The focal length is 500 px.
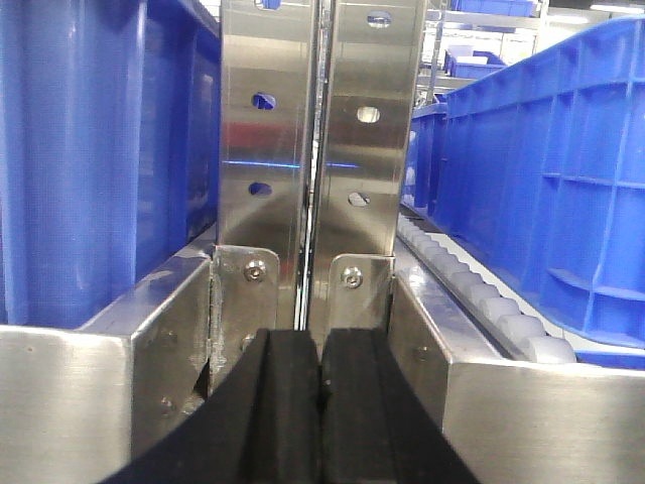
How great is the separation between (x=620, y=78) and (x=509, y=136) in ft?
0.471

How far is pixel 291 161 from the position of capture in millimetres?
275

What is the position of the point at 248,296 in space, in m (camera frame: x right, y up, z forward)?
(-0.038, -0.046, 0.296)

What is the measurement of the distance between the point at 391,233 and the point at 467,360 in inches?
4.44

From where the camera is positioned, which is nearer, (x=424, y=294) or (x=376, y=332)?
(x=376, y=332)

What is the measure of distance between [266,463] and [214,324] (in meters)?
0.227

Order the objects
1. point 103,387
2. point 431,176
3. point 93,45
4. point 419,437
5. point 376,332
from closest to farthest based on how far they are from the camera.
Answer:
1. point 419,437
2. point 376,332
3. point 103,387
4. point 93,45
5. point 431,176

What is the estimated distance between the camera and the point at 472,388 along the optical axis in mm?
193

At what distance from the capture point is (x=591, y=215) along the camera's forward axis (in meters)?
0.263

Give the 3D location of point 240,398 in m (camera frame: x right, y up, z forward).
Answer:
(-0.012, -0.030, 0.084)

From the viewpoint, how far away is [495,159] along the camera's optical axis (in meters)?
0.422

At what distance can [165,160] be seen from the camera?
0.991ft

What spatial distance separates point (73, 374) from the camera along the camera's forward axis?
182mm

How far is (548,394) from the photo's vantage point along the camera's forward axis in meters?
0.192

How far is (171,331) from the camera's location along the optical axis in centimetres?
22.7

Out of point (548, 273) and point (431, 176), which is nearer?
point (548, 273)

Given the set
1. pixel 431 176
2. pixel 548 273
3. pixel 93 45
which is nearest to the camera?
pixel 93 45

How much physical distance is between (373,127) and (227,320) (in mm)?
141

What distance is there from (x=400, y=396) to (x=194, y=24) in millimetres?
273

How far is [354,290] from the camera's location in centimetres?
29.9

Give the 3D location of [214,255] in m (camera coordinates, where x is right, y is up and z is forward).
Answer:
(-0.057, -0.021, 0.291)

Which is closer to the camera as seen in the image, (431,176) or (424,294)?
(424,294)

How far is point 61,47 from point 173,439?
7.21 inches
